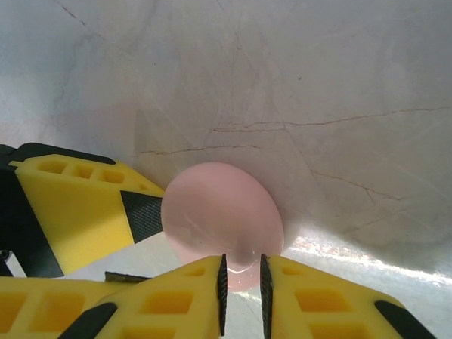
**Question:** Where is the pink charging case @ (223, 219) left-right relative to the gripper fingers, and how far in centimetres? Use signs: + is right.
**Answer:** -0.7

**Question:** Teleop check: in the wrist view, should I jog up or down to line up with the pink charging case @ (223, 219), and how far in centimetres? Count up as positive.
**Answer:** 1.0

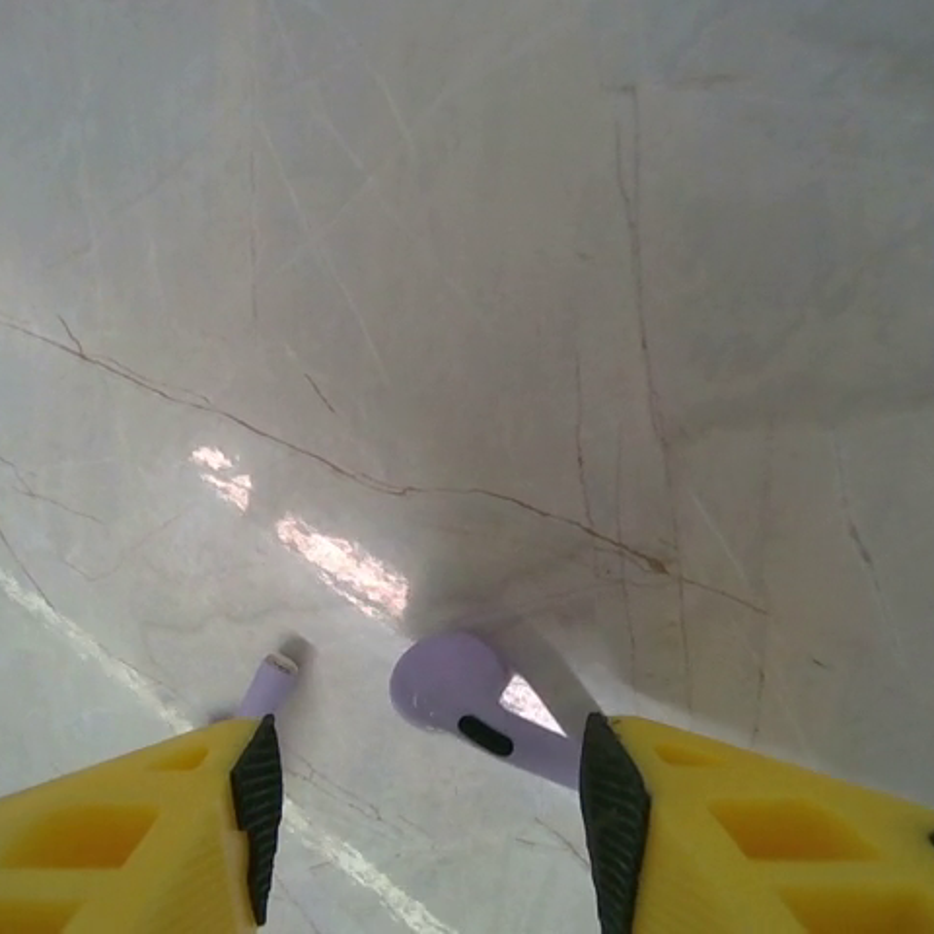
**Question:** Where is the lilac earbud left-right relative to the gripper fingers, and how far in centimetres? Positive means right.
**Answer:** 0.5

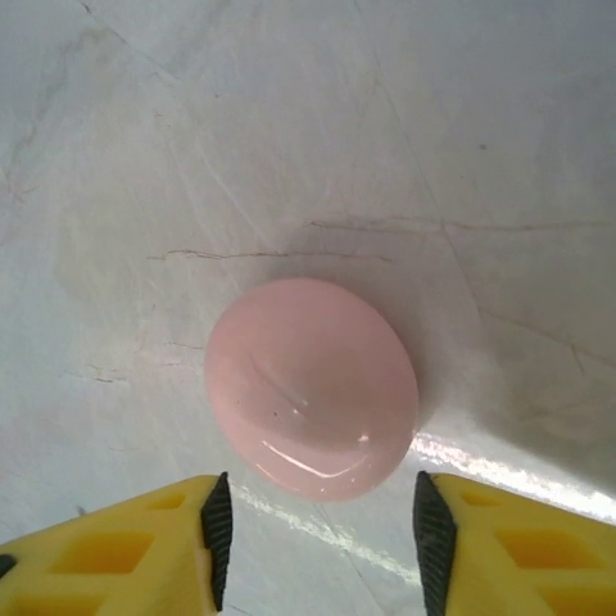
**Question:** Where is the pink case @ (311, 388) left-right relative to the gripper fingers, and how far in centimetres? Use signs: + is right.
**Answer:** -0.2

